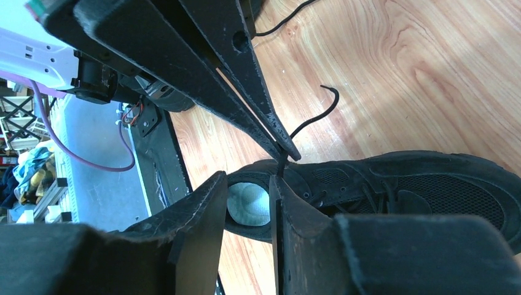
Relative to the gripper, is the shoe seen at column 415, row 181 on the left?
No.

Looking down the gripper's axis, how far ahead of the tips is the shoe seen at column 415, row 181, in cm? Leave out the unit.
2.4

